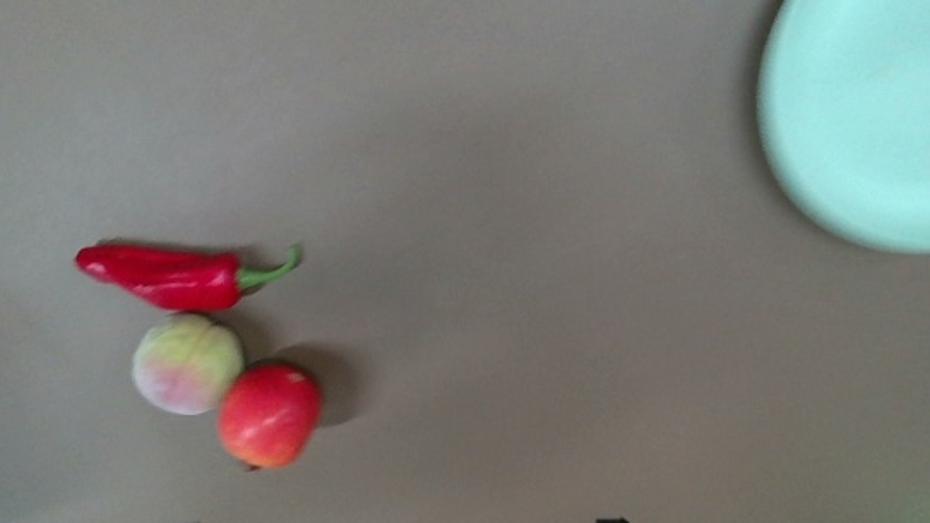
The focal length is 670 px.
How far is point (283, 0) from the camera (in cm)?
42.8
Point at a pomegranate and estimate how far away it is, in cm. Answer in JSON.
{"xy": [268, 414], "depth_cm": 48.8}
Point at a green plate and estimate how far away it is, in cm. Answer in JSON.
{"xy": [884, 81], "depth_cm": 39.2}
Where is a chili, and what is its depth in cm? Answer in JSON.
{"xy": [184, 273], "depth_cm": 48.2}
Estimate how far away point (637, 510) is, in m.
0.56
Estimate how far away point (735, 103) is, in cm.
41.6
